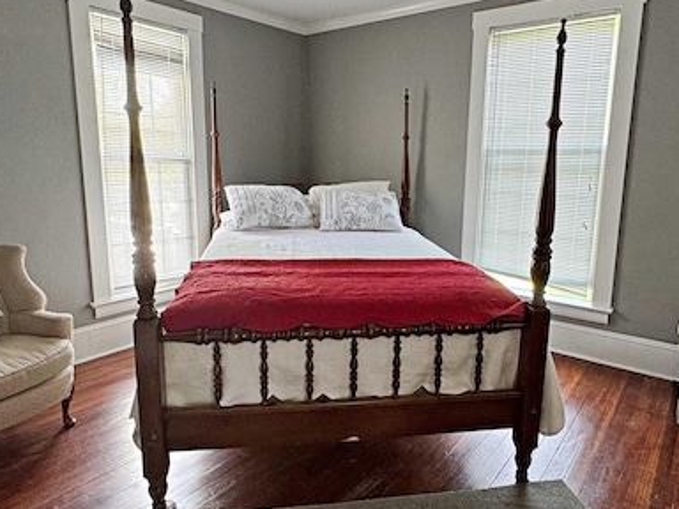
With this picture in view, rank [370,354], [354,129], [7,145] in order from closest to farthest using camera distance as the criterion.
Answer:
1. [370,354]
2. [7,145]
3. [354,129]

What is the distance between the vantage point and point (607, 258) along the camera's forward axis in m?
3.09

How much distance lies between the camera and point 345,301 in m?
1.74

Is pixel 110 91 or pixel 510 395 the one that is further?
pixel 110 91

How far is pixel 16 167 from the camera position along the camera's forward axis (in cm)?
283

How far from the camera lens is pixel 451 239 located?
380cm

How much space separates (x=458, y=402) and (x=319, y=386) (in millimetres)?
540

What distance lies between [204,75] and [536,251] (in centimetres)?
287

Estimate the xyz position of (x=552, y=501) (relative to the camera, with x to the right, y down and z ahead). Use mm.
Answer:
(849, 975, 1910)

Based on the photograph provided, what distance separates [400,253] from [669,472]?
1.56 m

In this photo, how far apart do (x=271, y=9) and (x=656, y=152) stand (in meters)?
2.99

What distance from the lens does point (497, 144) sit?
3.46 meters

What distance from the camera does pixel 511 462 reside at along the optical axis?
2.19m

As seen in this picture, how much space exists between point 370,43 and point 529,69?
1355mm

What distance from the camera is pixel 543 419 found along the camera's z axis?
1898mm

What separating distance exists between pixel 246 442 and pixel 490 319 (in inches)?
38.9

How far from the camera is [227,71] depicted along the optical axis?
3.79 metres

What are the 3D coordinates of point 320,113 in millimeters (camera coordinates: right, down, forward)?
(-158, -1283, 4379)

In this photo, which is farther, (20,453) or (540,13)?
(540,13)

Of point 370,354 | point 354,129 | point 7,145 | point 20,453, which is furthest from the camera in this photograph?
point 354,129

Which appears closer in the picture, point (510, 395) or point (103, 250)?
point (510, 395)

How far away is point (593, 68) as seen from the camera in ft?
9.82

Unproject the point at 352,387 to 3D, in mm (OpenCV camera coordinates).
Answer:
(53, 485, 1779)
